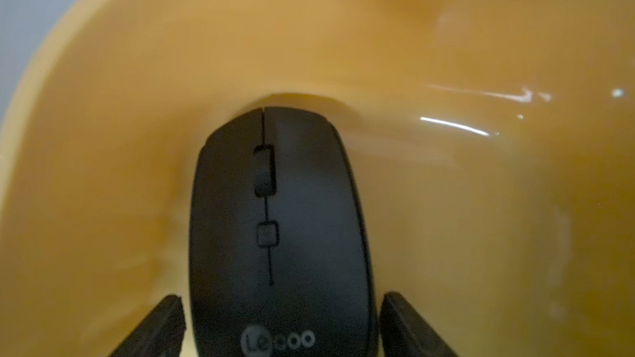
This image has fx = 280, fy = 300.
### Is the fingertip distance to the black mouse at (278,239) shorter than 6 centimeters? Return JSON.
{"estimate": true}

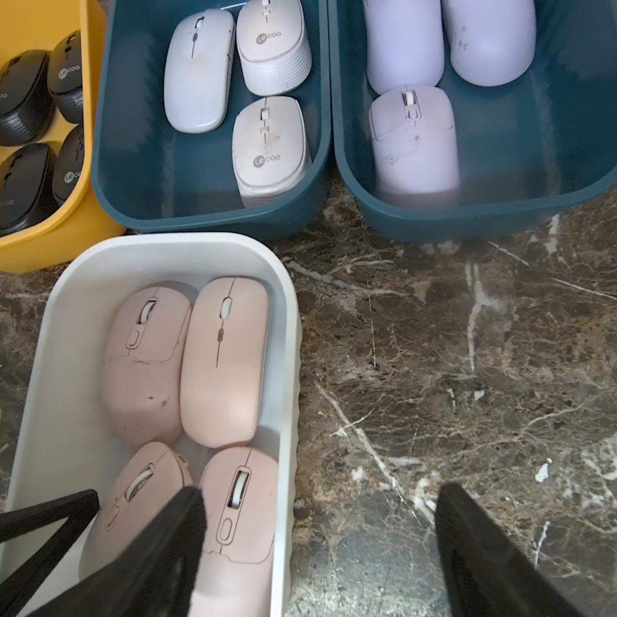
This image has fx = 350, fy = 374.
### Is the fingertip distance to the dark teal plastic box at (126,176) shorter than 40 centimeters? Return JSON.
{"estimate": true}

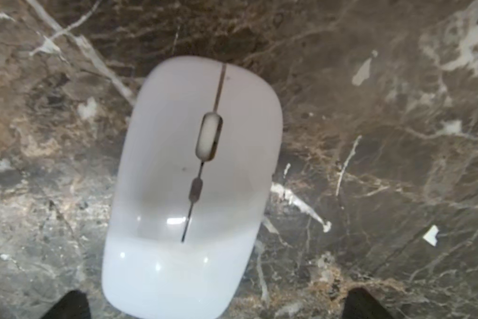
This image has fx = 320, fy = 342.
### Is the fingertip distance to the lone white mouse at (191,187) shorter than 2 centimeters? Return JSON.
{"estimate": false}

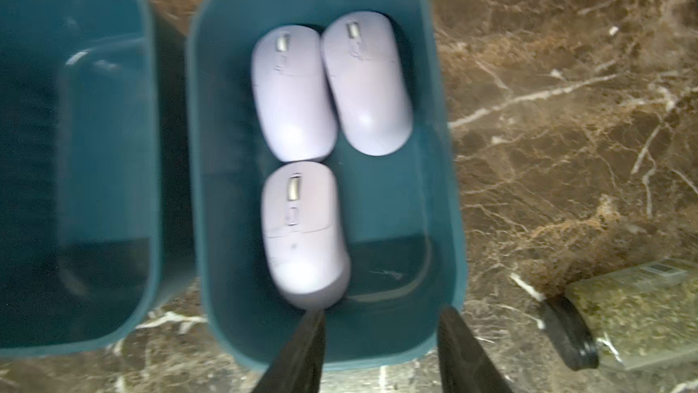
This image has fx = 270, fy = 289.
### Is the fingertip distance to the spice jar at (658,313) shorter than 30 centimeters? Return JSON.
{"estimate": true}

